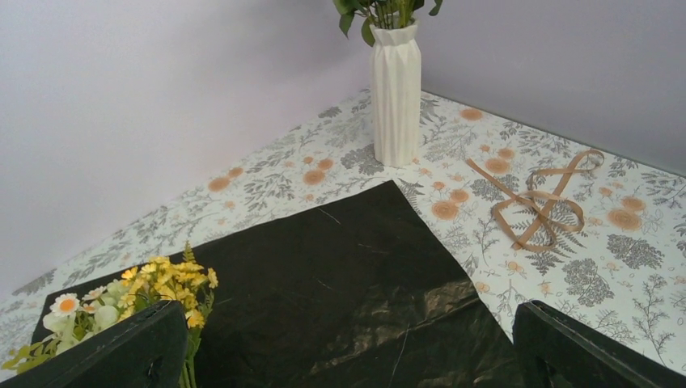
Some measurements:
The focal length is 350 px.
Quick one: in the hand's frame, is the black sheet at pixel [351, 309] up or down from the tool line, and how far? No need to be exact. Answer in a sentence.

In the tool frame, the vertical correction needed to align with the black sheet at pixel [351, 309] is 0.25 meters down.

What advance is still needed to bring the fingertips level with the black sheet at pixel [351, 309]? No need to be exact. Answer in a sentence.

The along-axis distance from the fingertips to the black sheet at pixel [351, 309] works out to 0.27 meters.

